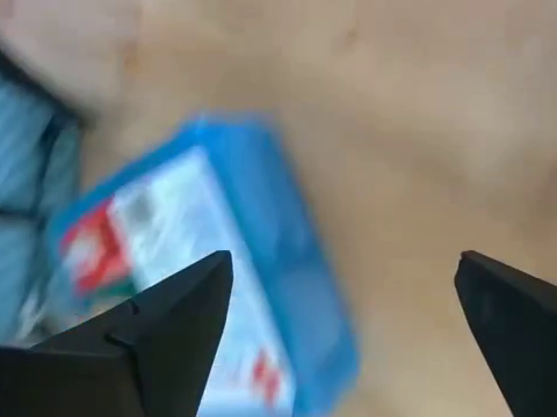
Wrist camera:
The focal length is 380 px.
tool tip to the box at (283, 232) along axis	49 millimeters
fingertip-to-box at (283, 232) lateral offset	25 millimeters left
